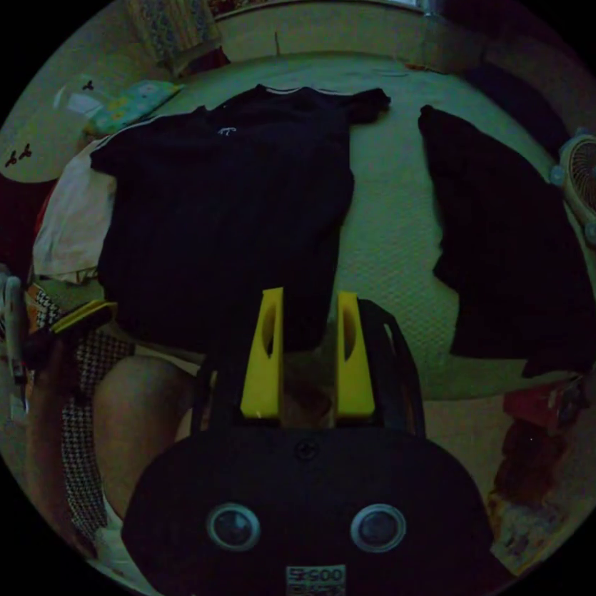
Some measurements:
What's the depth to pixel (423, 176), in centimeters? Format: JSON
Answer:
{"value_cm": 26.4}
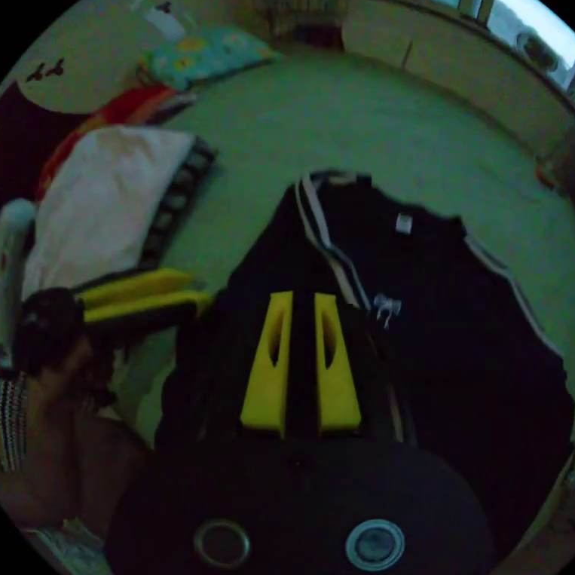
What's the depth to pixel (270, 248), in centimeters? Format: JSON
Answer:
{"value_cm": 32.1}
